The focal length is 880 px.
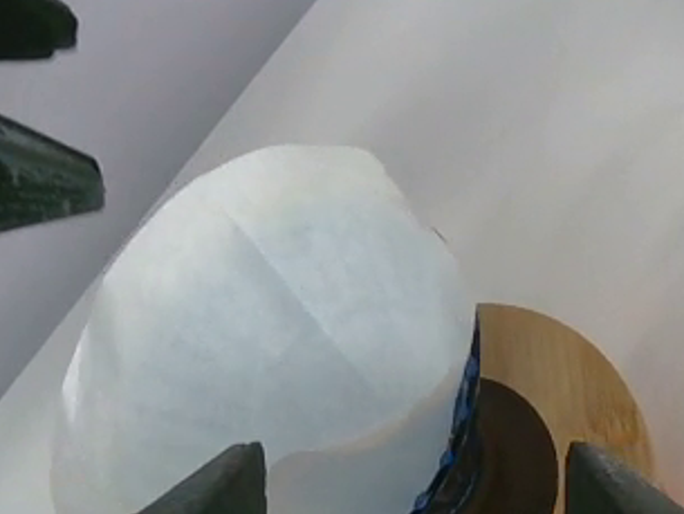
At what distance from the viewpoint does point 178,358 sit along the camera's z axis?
0.186 meters

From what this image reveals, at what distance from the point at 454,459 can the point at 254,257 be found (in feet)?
0.196

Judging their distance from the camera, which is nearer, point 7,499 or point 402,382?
point 402,382

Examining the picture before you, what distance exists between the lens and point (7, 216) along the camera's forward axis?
0.599ft

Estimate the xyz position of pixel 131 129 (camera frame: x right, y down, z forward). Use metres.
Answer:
(-0.146, -0.087, 0.643)

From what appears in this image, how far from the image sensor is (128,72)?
2.058 ft

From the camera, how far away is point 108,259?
2.202ft

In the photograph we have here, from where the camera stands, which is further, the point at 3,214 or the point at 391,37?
the point at 391,37

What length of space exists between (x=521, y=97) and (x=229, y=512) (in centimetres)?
41.7

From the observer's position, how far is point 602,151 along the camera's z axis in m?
0.454

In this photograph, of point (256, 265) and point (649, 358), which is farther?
point (649, 358)

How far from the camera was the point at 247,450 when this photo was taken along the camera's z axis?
142 mm

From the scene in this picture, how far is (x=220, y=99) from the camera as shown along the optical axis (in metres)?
0.674

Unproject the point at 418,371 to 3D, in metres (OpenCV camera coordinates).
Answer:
(0.015, 0.022, 0.165)

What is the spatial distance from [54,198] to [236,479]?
3.25 inches

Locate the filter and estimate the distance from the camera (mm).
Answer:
(263, 358), 178 mm

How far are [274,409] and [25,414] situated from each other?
46.3 centimetres

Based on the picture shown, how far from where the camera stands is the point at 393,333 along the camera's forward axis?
17.0 cm
